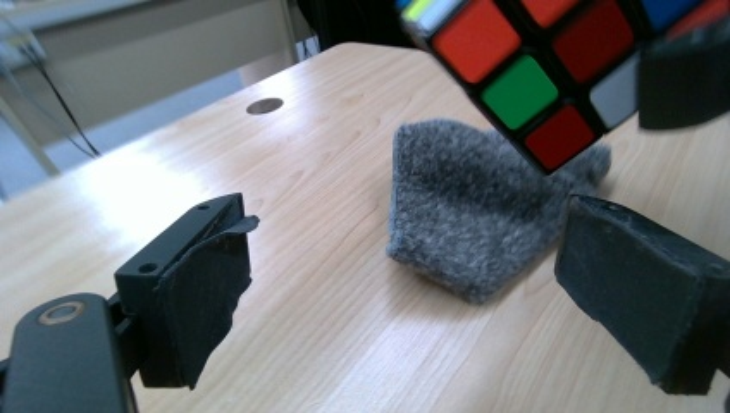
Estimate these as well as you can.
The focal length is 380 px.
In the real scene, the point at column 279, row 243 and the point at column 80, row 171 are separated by 29.6 cm, point to point.
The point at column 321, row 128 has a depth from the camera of 42.1 cm.
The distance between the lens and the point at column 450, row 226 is 24.9 cm.
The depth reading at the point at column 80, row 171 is 41.6 cm.
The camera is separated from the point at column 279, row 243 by 28.2 cm.
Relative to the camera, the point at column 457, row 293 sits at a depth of 22.6 cm.
